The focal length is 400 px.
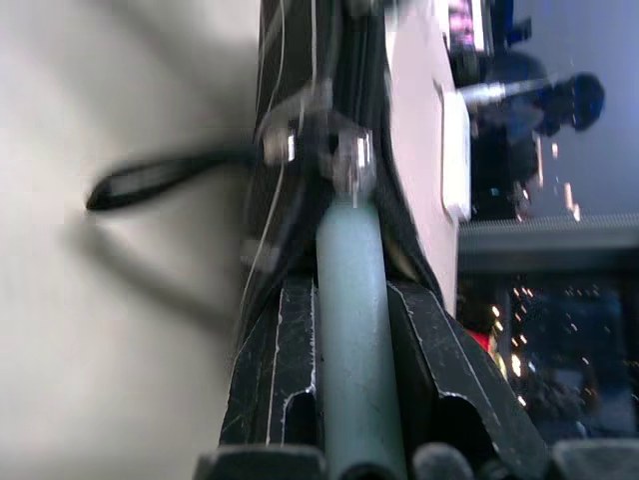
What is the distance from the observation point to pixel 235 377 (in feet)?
0.21

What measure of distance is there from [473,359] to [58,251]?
0.12m

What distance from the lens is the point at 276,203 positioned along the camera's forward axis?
86mm

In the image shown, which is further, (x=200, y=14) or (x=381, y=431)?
(x=200, y=14)

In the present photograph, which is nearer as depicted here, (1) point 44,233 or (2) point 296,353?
(2) point 296,353

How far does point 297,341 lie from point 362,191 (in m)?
0.03

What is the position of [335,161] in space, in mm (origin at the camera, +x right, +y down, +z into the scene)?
(4, -16, 79)

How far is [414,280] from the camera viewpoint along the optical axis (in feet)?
0.27

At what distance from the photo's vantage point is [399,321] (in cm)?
7.2

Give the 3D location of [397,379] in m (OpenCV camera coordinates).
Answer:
(0.015, 0.024, 0.070)

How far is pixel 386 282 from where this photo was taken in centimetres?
8.1

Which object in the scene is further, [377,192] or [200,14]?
[200,14]

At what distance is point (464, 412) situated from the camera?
0.06 meters

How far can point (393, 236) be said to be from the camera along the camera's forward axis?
0.08 meters

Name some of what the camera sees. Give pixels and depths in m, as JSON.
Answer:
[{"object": "highlighter", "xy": [349, 329], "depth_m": 0.070}]

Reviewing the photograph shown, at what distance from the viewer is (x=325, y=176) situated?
0.08m

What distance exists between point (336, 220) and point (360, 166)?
1.2cm
